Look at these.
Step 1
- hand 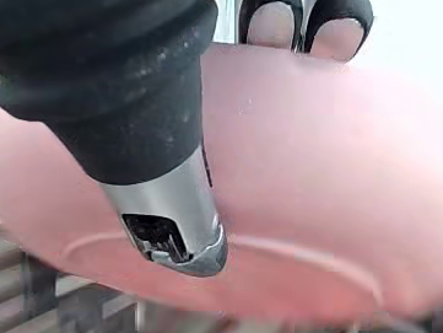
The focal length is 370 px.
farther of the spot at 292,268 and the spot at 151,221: the spot at 292,268
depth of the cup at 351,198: 9 cm
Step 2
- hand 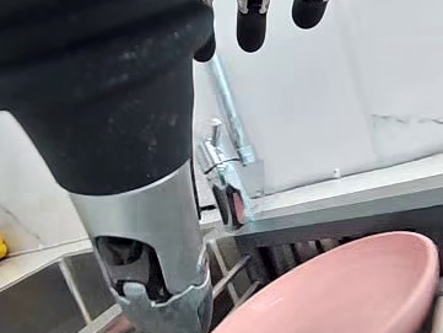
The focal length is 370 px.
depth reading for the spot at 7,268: 71 cm
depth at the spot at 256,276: 39 cm
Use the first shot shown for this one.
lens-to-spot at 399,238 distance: 9 cm
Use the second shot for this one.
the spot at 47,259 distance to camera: 67 cm
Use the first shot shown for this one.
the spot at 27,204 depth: 13 cm
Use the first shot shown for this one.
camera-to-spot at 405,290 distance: 9 cm
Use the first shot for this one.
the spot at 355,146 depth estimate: 10 cm
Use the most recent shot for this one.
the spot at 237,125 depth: 53 cm
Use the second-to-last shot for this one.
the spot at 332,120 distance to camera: 10 cm
